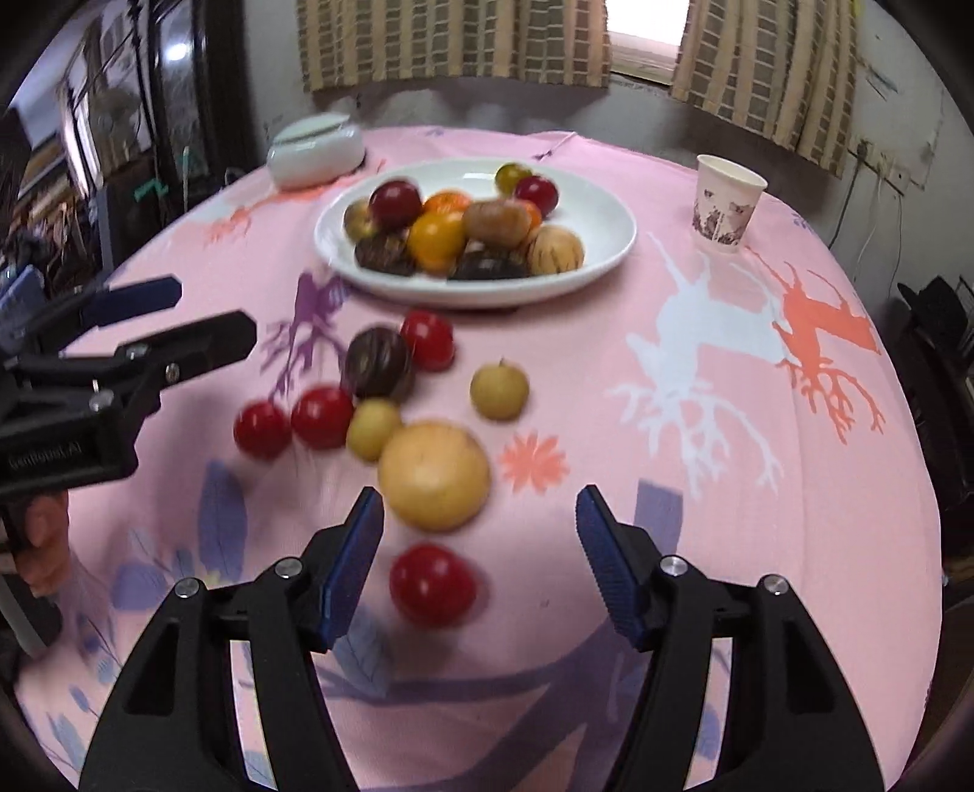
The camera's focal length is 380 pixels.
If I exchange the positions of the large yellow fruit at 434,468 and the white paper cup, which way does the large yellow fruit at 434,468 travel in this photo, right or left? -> Right
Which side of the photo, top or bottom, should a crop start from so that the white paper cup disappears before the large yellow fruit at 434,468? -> Top
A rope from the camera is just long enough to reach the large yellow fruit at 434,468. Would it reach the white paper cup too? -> No
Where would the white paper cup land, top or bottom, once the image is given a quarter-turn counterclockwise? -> Top
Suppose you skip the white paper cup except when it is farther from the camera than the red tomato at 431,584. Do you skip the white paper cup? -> No
